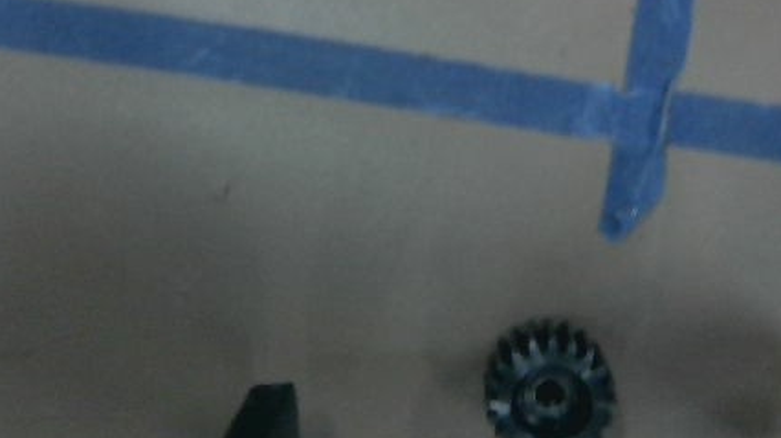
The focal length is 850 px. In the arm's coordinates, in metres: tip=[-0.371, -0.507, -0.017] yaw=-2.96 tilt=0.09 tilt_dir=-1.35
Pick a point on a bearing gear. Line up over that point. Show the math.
Bearing gear: pixel (547, 380)
Going straight down, the gripper lands at: (551, 399)
Error right in the image ≈ -0.002 m
Error up in the image ≈ 0.008 m
Image right, in the arm's axes = (cos(yaw), sin(yaw)) = (cos(-2.96), sin(-2.96)) = (-0.984, -0.181)
Image up, in the arm's axes = (-sin(yaw), cos(yaw)) = (0.181, -0.984)
Move = error right * image right + error up * image up = -0.002 * (-0.984, -0.181) + 0.008 * (0.181, -0.984) = (0.003, -0.008) m
Target = tip + move = (-0.371, -0.507) + (0.003, -0.008) = (-0.368, -0.515) m
Distance to move = sqrt(0.003^2 + (-0.008)^2) = 0.009 m
Already lined up (within 0.02 m)? 0.009 < 0.02, so yes
